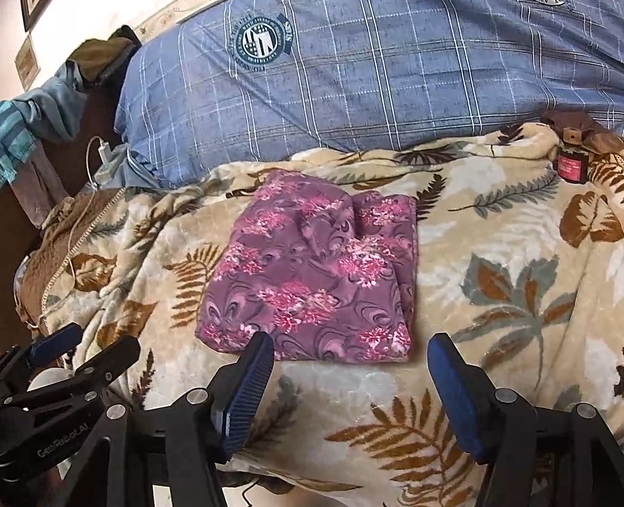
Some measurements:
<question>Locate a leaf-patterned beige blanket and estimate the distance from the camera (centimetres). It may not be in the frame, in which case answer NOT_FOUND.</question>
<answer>column 511, row 236, 28.4 cm</answer>
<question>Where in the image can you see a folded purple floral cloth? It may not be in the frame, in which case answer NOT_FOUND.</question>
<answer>column 322, row 276</answer>
